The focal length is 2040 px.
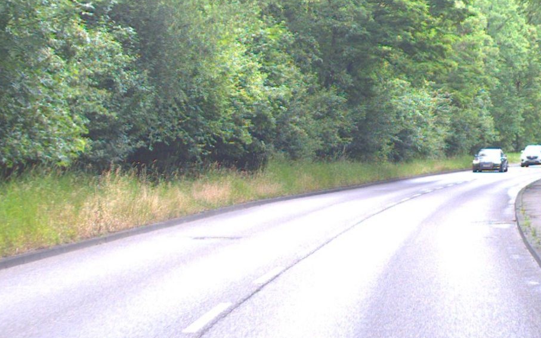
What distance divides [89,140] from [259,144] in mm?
22797

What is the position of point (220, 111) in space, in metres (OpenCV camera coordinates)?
(-1.21, -1.41, 49.96)

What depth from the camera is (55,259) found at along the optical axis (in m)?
27.0

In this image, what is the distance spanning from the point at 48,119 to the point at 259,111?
24.1 metres

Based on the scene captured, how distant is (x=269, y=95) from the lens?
2052 inches

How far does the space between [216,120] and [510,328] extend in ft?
106

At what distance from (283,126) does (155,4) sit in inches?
917

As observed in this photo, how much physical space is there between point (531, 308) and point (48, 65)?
14316mm

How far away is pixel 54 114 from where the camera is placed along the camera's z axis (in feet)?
105

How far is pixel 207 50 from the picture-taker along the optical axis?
1734 inches

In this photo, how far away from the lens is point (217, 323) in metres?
17.4

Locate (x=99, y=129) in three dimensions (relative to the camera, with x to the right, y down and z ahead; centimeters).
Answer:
(-312, -72, 3762)

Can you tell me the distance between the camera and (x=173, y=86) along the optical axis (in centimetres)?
4449

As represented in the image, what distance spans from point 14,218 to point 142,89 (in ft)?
53.4

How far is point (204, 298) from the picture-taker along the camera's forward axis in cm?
2040

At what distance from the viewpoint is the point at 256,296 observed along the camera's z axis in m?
20.5

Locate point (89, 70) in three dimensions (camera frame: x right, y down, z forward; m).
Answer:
(-3.33, -1.81, 37.76)

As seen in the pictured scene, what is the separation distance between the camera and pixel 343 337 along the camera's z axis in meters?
16.4
